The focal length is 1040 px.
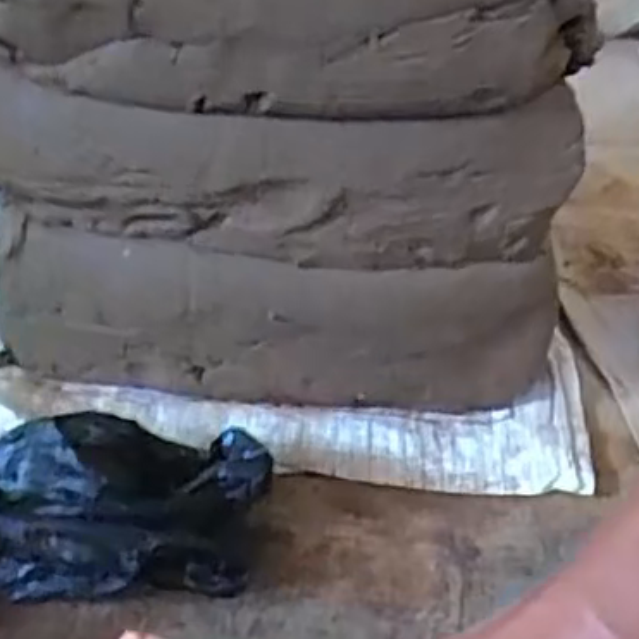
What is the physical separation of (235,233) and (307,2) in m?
0.170

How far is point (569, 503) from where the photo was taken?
70.9 centimetres

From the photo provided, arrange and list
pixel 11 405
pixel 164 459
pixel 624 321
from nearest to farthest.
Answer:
pixel 164 459, pixel 11 405, pixel 624 321

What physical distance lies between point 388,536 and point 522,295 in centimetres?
19.0

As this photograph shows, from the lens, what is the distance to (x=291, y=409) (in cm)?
77.0

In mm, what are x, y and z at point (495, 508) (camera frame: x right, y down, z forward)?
(119, 128, 705)

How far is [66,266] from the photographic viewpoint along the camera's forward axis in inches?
28.64

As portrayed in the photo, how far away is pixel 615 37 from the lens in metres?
1.641

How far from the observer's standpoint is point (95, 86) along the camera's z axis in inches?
25.85

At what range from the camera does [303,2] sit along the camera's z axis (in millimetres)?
585

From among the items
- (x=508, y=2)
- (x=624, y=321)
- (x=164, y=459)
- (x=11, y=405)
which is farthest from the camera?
(x=624, y=321)

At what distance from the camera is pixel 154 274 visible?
71.7 centimetres

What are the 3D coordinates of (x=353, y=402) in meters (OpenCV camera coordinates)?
(0.026, 0.061, 0.774)

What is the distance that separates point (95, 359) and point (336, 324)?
0.626 feet

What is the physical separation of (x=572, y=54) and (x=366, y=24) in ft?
0.450

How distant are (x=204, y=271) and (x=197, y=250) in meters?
0.015

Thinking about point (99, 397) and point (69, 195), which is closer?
point (69, 195)

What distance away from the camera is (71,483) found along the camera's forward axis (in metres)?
0.625

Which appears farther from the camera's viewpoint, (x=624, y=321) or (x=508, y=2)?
(x=624, y=321)

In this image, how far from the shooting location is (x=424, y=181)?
0.664m

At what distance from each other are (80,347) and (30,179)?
13.8 cm

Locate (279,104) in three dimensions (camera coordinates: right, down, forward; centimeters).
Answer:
(-2.4, -13.2, 63.2)

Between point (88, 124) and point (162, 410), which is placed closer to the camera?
point (88, 124)
